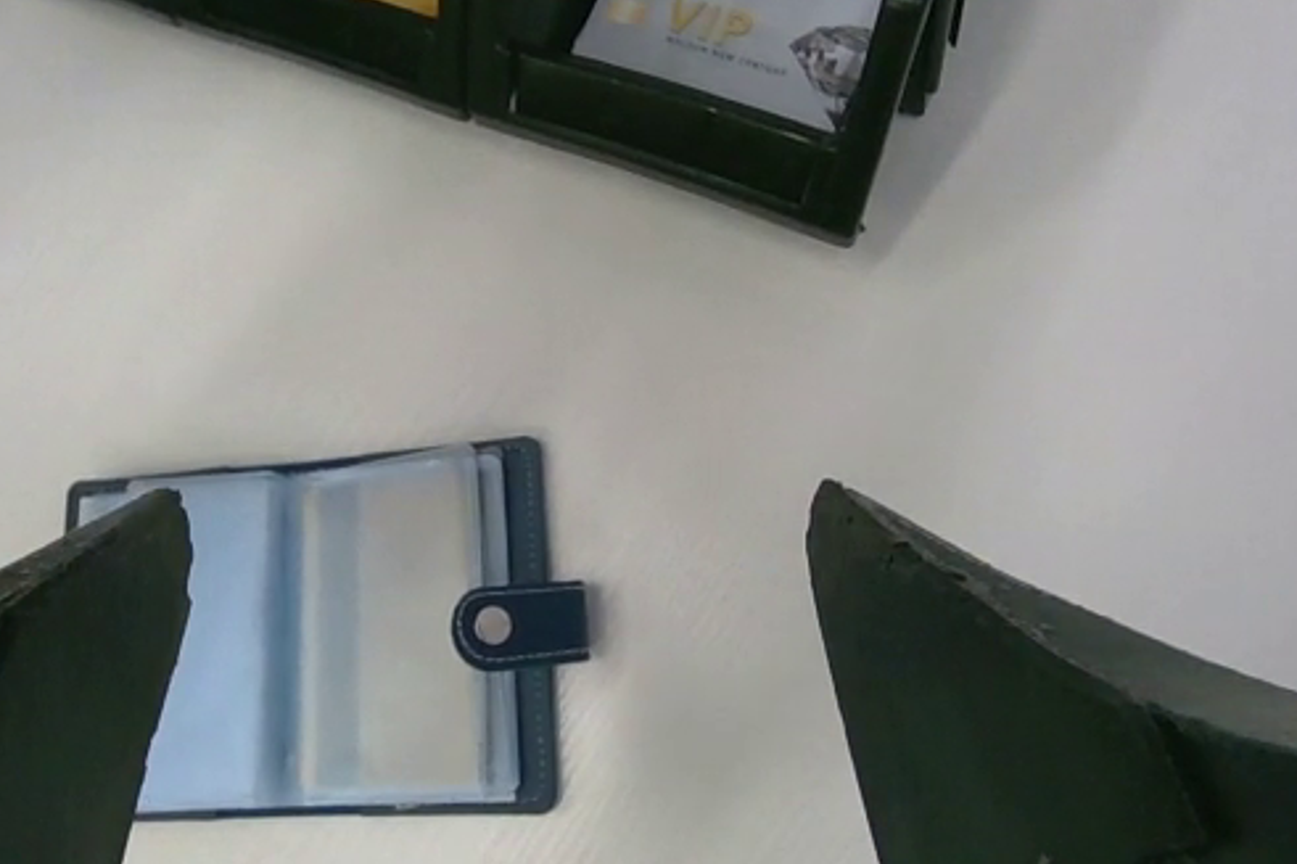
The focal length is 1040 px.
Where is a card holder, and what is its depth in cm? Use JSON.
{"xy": [336, 685], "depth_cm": 29.5}
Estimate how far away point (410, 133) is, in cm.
35.0
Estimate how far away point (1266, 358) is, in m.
0.257
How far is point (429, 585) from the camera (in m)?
0.296
